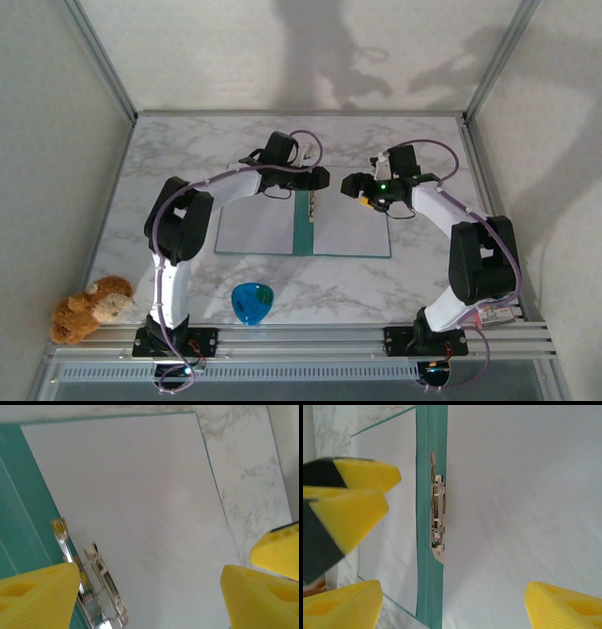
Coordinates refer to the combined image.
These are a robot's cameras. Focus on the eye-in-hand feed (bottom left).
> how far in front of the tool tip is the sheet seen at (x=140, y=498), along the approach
Approximately 0.102 meters
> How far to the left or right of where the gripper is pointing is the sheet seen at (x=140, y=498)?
0.011 meters to the left
